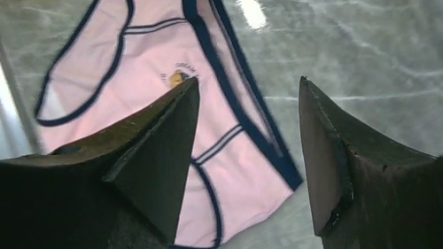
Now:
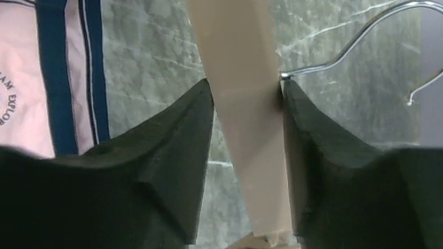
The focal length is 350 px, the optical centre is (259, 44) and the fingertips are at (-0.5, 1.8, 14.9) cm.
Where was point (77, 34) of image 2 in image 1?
[217, 30]
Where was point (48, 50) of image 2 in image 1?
[204, 44]
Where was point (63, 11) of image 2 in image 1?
[201, 19]
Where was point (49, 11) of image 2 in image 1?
[195, 21]
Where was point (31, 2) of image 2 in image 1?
[184, 19]
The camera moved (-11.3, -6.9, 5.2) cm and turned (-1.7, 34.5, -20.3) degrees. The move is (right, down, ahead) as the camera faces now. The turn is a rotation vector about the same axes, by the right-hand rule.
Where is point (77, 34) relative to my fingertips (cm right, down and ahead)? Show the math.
Match in image 1: (217, 30)
Lens distortion: small
Corrected for the turn = (217, 30) rotated by (1.7, -34.5, 20.3) degrees = (-30, -50)
Shift in x = -30 − 77 = -107 px
Pixels from centre = -30 − 259 = -289 px
Depth = (focal length × move right − pixels from centre × move ahead) ÷ shift = (350 × (-11.3) − (-289) × 5.2) ÷ (-107) = (-3955 − (-1502.8)) ÷ (-107) = -2452.2 ÷ (-107) = 22.9 cm
Right of the camera = (x − centre x) × depth ÷ focal length = (77 − 259) × 22.9 ÷ 350 = -11.9 cm
Down from the camera = (y − centre y) × depth ÷ focal length = (34 − 44) × 22.9 ÷ 350 = -0.7 cm
From the fingertips = (right, down, depth) − fingertips = (-11.9, -0.7, 22.9) − (-0.5, 1.8, 14.9) = (-11.4, -2.5, 8.0) cm
Between the fingers? no
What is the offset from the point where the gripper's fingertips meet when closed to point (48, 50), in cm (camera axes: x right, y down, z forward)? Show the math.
Match in image 1: (204, 44)
Lens distortion: small
Corrected for the turn = (204, 44) rotated by (1.7, -34.5, 20.3) degrees = (-59, -41)
Shift in x = -59 − 48 = -107 px
Pixels from centre = -59 − 259 = -318 px
Depth = (focal length × move right − pixels from centre × move ahead) ÷ shift = (350 × (-11.3) − (-318) × 5.2) ÷ (-107) = (-3955 − (-1653.6)) ÷ (-107) = -2301.4 ÷ (-107) = 21.5 cm
Right of the camera ≈ -13.1 cm
Down from the camera ≈ 0.4 cm
From the fingertips = (right, down, depth) − fingertips = (-13.1, 0.4, 21.5) − (-0.5, 1.8, 14.9) = (-12.6, -1.4, 6.6) cm
Between the fingers? no
